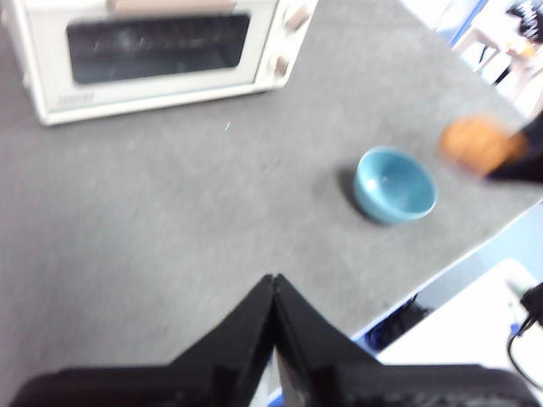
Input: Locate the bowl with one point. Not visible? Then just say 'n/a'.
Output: column 396, row 184
